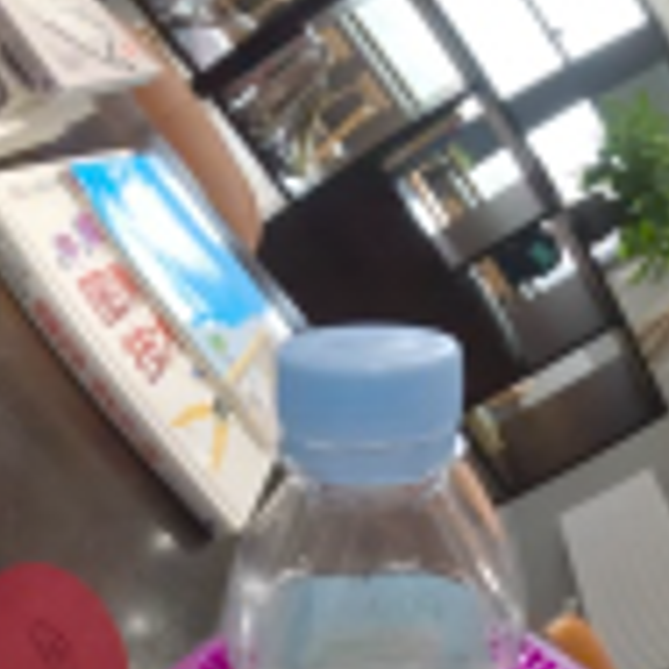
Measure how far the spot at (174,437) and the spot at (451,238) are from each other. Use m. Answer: approximately 1.45 m
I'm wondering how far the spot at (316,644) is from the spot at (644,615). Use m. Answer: approximately 3.43 m
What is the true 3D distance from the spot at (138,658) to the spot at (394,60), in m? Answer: approximately 5.53 m
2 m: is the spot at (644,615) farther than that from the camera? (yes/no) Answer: yes
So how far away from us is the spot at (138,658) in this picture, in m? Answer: approximately 0.29 m
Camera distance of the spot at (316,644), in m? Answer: approximately 0.09 m
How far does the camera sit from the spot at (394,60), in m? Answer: approximately 5.12 m
